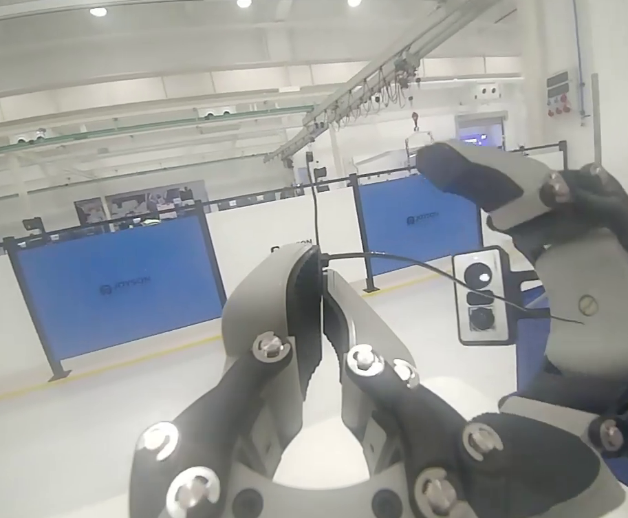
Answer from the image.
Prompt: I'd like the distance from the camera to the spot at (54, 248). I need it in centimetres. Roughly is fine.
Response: Somewhere near 259 cm.

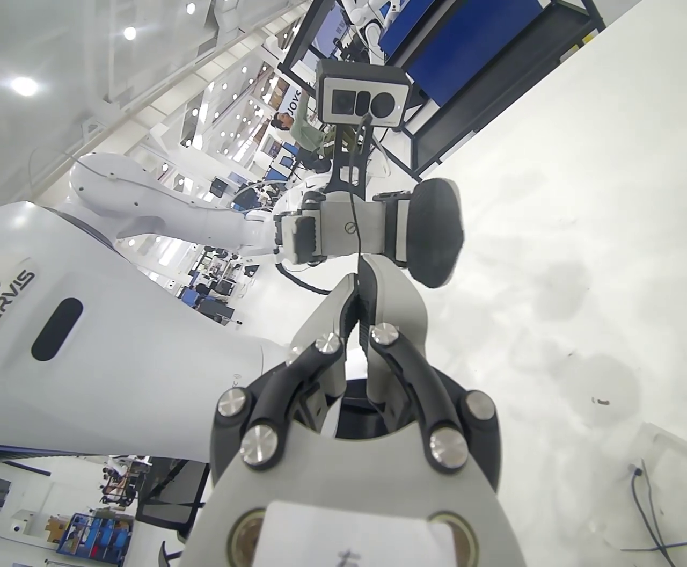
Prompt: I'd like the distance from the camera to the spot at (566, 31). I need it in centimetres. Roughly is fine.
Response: Somewhere near 76 cm.

